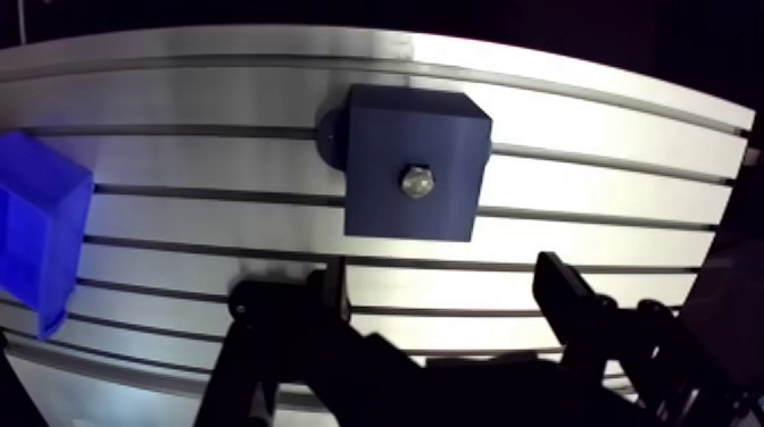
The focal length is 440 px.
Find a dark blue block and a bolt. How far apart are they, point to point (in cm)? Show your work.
Dark blue block: pixel (415, 126), depth ≈ 21.8 cm
Bolt: pixel (417, 181), depth ≈ 22.7 cm
Difference in the image plane ≈ 2.7 cm
Depth difference = 22.7 - 21.8 = 0.9 cm
Straight-line distance = sqrt(difference in the image plane^2 + depth difference^2) = sqrt(2.7^2 + 0.9^2) = 2.8 cm
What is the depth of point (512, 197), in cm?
31.3
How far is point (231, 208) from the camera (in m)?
0.32
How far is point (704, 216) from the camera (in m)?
0.32
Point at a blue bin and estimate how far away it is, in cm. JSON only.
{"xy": [46, 183], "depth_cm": 25.8}
